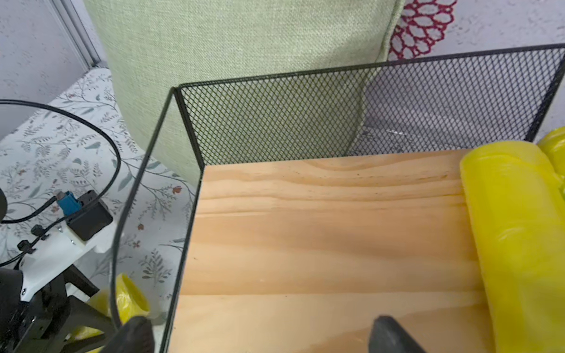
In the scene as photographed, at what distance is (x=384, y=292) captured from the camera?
22.0 cm

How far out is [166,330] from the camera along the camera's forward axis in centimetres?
22.0

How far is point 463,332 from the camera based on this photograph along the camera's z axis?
0.664ft

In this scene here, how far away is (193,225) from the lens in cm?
26.3

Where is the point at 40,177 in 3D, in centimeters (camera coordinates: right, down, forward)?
(-44.3, 0.2, 55.0)

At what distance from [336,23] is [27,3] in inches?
30.84

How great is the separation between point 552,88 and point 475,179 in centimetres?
10.2

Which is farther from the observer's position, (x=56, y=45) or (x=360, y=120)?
(x=56, y=45)

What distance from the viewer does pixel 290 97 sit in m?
0.275

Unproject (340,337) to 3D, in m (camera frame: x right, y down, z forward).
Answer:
(0.035, 0.091, 0.205)

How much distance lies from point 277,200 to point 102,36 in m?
0.307

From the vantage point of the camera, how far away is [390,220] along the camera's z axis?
252 millimetres

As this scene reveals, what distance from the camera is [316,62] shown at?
10.64 inches

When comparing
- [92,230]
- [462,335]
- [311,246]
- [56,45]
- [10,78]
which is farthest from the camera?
[56,45]

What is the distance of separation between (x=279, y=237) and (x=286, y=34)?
15.6cm

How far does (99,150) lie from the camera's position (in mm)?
580

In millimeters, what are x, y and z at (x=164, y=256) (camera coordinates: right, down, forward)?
(-165, 102, 437)

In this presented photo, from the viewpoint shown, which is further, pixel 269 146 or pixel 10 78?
pixel 10 78

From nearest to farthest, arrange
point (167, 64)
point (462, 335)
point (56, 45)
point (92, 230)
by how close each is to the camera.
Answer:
1. point (462, 335)
2. point (92, 230)
3. point (167, 64)
4. point (56, 45)

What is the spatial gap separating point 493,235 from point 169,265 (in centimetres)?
36.8

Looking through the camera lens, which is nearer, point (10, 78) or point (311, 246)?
point (311, 246)

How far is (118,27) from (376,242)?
1.100 ft

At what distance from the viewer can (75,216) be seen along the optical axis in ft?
0.880
